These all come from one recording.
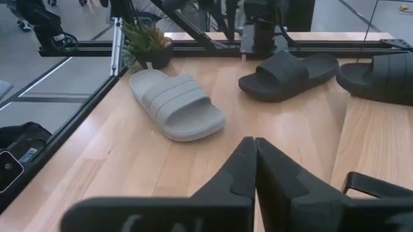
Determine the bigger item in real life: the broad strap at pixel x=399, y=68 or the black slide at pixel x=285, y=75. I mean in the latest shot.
the black slide
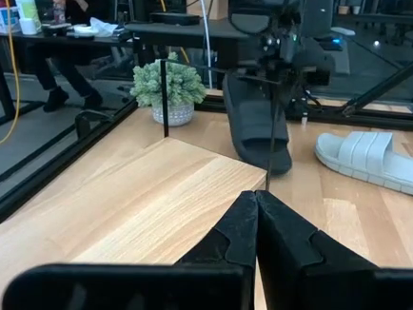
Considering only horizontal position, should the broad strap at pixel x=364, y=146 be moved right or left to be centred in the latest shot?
left
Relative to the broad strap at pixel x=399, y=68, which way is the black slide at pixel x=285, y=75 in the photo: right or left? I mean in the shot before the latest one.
left
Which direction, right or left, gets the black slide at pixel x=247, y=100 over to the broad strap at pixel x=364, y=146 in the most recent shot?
right
